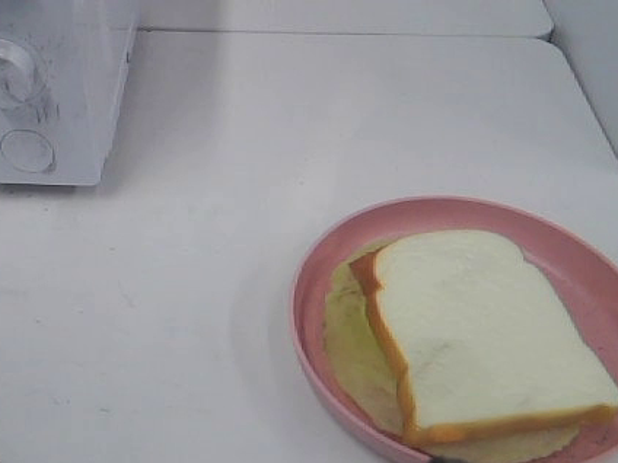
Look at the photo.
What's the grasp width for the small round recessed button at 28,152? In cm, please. 3.6
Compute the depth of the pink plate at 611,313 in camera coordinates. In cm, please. 44.2
